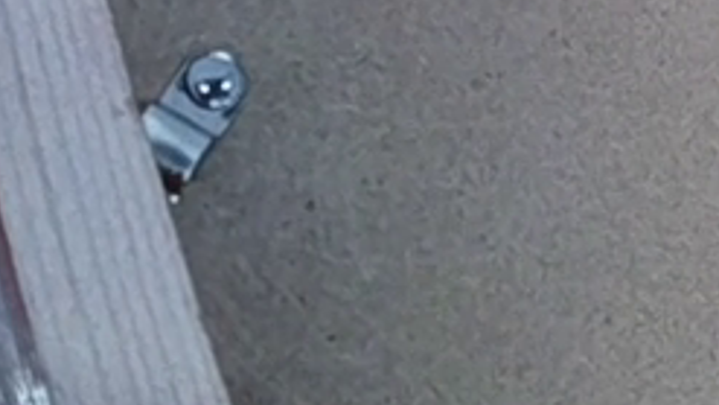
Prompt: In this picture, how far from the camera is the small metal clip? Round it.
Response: ~4 in

